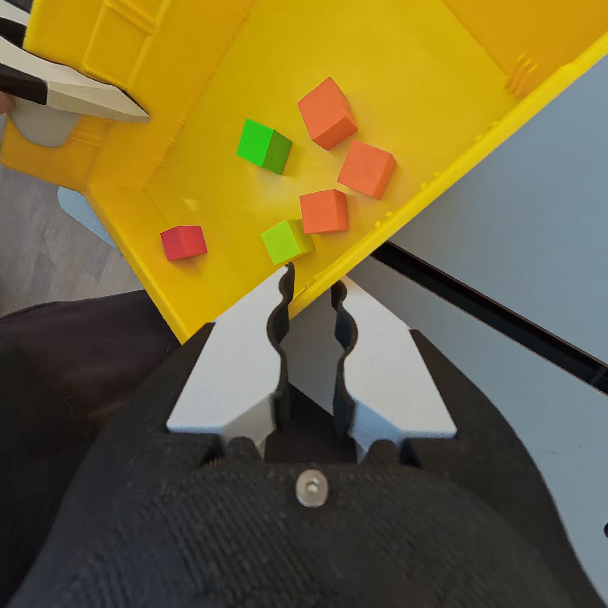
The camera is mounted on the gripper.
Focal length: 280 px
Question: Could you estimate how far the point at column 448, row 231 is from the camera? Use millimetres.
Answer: 236

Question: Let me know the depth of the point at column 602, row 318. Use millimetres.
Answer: 205

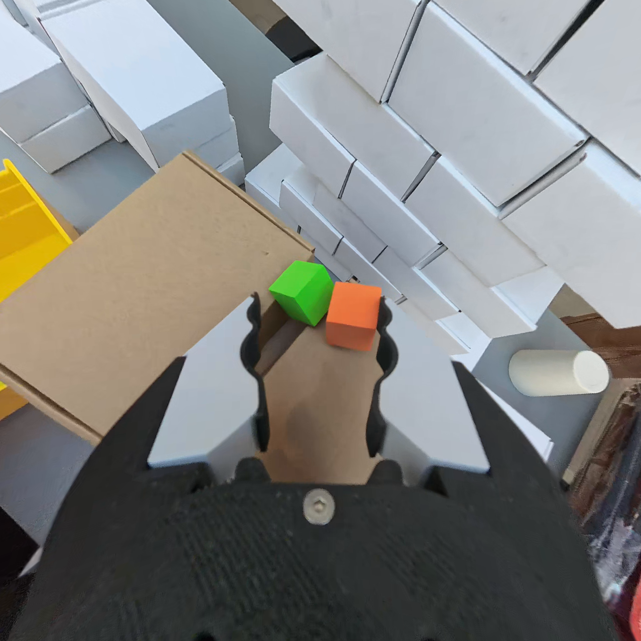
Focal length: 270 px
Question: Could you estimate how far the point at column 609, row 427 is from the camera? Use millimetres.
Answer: 435

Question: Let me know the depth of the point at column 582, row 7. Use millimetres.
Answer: 109

